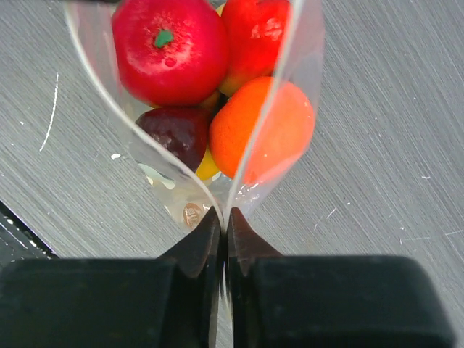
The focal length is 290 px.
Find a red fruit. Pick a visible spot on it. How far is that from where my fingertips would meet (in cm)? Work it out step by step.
Where the fingertips would meet: pixel (223, 211), depth ~ 14.9 cm
Red fruit: pixel (171, 47), depth ~ 16.3 cm
Forward = object depth - fingertip depth = 16.3 - 14.9 = 1.4 cm
Right of the fingertips ~ -3.0 cm
Down from the fingertips ~ -9.2 cm
Total distance = sqrt(forward**2 + right**2 + down**2) = sqrt(1.4**2 + (-3.0)**2 + (-9.2)**2) = 9.8 cm
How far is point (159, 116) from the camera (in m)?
0.175
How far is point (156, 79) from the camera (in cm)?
16.7
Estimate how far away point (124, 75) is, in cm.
17.0
